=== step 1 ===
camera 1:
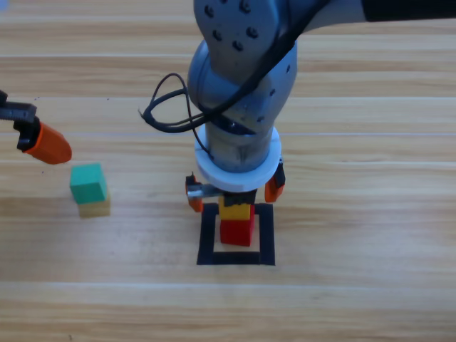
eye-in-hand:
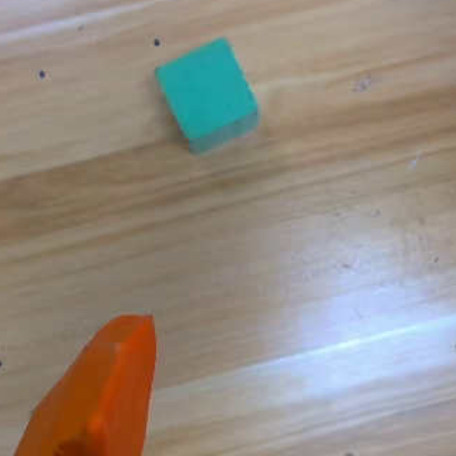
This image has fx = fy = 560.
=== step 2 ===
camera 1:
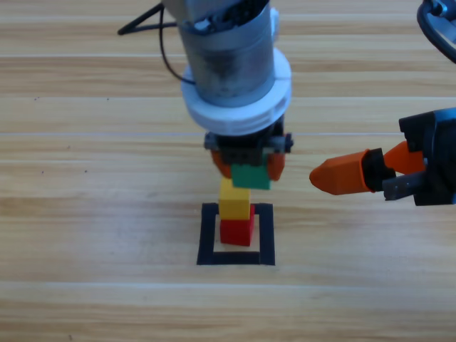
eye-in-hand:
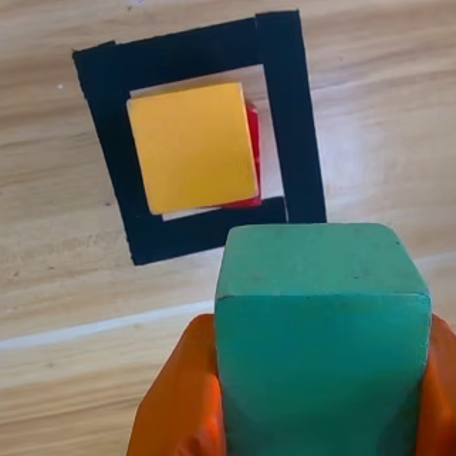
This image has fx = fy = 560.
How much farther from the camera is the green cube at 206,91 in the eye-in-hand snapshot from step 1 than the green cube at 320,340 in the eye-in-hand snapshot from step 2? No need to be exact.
17 centimeters
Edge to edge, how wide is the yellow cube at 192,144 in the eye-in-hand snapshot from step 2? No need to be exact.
about 4 centimeters
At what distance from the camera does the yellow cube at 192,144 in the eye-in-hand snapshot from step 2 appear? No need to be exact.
about 19 centimeters
